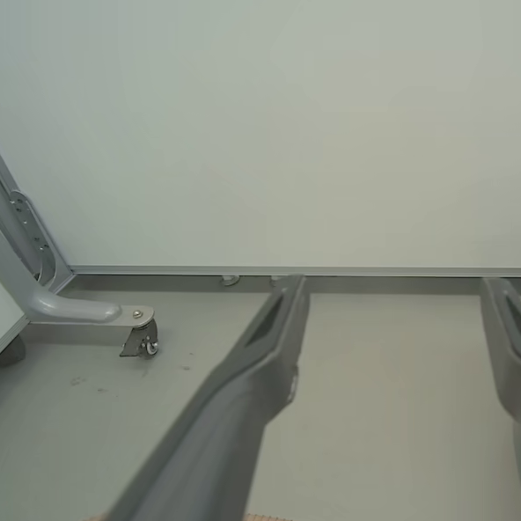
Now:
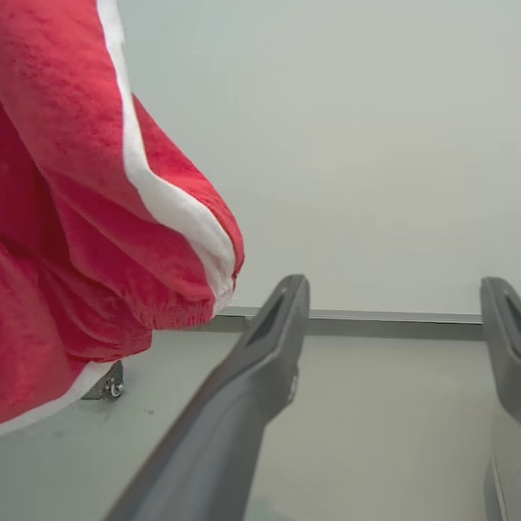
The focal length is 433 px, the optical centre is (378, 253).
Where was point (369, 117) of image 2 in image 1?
[389, 65]
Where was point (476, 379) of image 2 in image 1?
hidden
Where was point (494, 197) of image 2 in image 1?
[518, 144]
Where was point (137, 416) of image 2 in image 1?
[173, 372]
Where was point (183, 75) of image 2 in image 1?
[200, 29]
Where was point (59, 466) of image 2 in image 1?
[102, 419]
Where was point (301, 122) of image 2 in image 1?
[320, 73]
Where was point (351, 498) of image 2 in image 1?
[382, 443]
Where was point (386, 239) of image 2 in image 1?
[409, 193]
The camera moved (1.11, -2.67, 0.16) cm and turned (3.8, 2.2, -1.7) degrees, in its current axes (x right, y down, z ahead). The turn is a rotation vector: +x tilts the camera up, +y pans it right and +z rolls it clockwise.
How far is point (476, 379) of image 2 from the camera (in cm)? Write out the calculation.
In image 1: hidden, so can't triangulate
Estimated depth ~ 73.2 cm
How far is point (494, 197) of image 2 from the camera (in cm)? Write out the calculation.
In image 1: (518, 144)
Lens distortion: small
Corrected for the turn = (518, 144) rotated by (-3.8, -2.2, 1.7) degrees = (501, 179)
Parallax in y = 179 - 197 = -18 px
Pixels from centre = 179 - 253 = -74 px
Depth = (focal length * move down - pixels from centre * move ahead) / parallax = (433 * (-2.67) - (-74) * 0.16) / (-18) = (-1156.11 - (-11.84)) / (-18) = -1144.27 / (-18) = 63.6 cm
